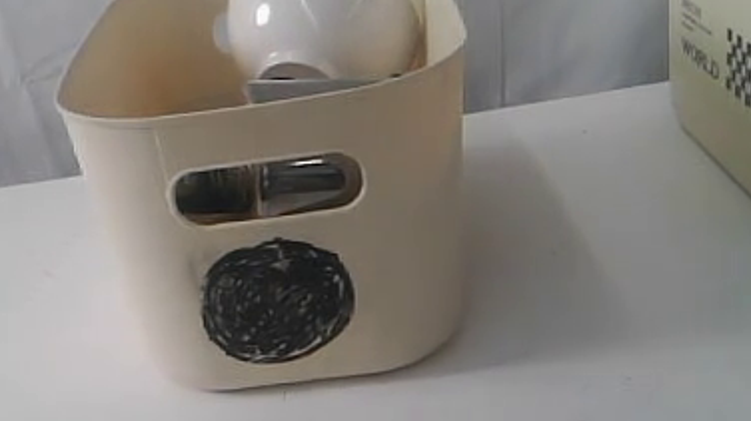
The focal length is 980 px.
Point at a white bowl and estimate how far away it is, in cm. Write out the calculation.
Pixel: (316, 8)
Endpoints: (228, 11), (416, 11)
Apparent span = 416 − 228 = 188 px
Physical span ≈ 10.3 cm
Depth = focal length × physical span / apparent span = 980 × 10.3 / 188 = 53.7 cm
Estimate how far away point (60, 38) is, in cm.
75.2
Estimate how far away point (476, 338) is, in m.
0.47
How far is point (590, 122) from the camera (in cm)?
66.8
